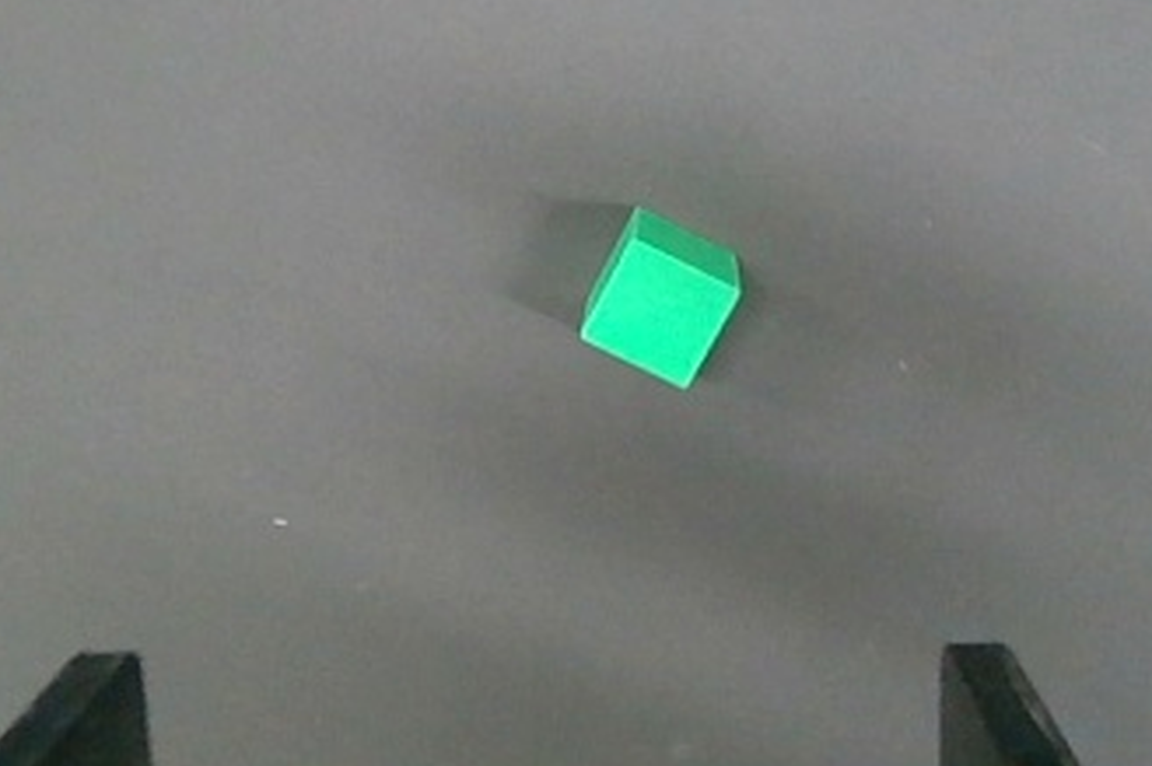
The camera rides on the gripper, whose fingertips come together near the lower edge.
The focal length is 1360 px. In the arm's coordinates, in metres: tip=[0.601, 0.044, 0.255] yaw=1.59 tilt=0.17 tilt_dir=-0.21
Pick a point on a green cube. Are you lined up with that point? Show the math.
Green cube: at (667, 295)
Spot straight below the gripper: (631, 224)
Gap right in the picture ≈ 0.011 m
Gap up in the picture ≈ -0.017 m
Picture right, in the arm's axes = (cos(yaw), sin(yaw)) = (cos(1.59), sin(1.59)) = (-0.019, 1.000)
Picture up, in the arm's axes = (-sin(yaw), cos(yaw)) = (-1.000, -0.019)
Move = gap right * picture right + gap up * picture up = 0.011 * (-0.019, 1.000) + (-0.017) * (-1.000, -0.019) = (0.017, 0.011) m
Goal = tip + move = (0.601, 0.044) + (0.017, 0.011) = (0.618, 0.055) m
Length of the move = sqrt(0.017^2 + 0.011^2) = 0.02025 m
Lined up (within 0.02 m)? 0.02025 >= 0.02, so no
